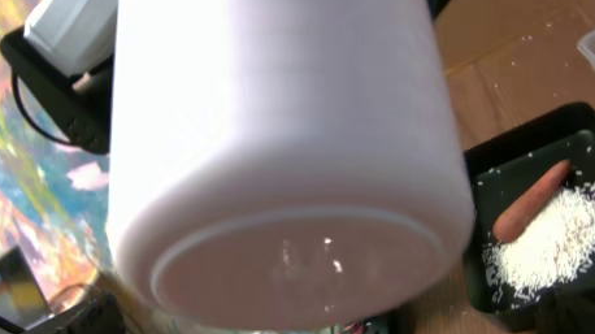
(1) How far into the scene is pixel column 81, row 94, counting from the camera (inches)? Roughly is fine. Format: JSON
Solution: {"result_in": 15}
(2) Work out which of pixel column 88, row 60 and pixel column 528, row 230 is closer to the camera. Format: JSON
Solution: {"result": "pixel column 88, row 60"}
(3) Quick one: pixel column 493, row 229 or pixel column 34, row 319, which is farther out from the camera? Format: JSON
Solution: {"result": "pixel column 34, row 319"}
